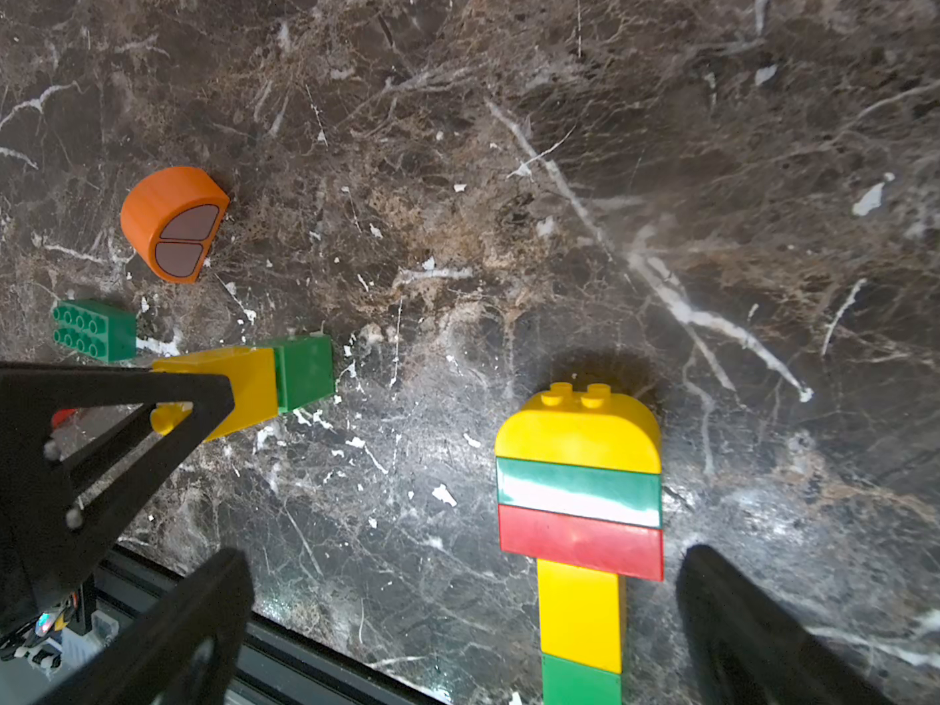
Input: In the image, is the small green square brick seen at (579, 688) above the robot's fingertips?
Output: no
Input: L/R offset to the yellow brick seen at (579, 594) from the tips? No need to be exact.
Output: 2 inches right
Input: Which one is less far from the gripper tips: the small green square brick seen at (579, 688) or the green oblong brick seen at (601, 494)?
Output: the green oblong brick
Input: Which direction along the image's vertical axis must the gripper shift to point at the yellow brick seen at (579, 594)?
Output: down
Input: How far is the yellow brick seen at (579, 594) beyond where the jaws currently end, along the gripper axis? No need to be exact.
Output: approximately 2 inches
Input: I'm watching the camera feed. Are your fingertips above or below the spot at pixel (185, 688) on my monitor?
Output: above
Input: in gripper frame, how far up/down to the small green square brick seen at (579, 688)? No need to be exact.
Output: 5 inches down
